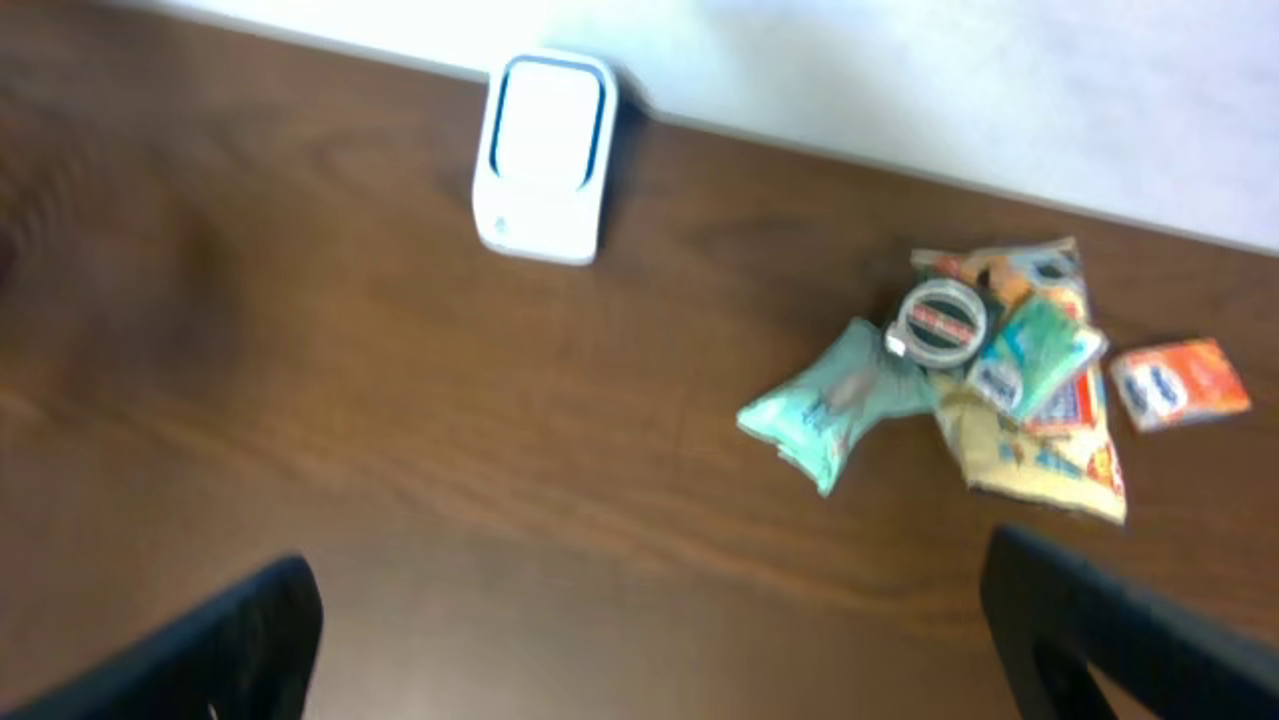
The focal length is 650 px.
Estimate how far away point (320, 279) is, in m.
0.484
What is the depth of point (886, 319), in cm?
48.8
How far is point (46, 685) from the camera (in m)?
0.399
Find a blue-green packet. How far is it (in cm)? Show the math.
Position in the image: (864, 387)
Opposite edges: (780, 455), (900, 358)
Span in pixels = sqrt((900 - 780)**2 + (455 - 358)**2) = 154 px
Physical span ~ 10.7 cm
Distance from the camera = focal length * physical span / span in pixels = 650 * 10.7 / 154 = 45.2 cm
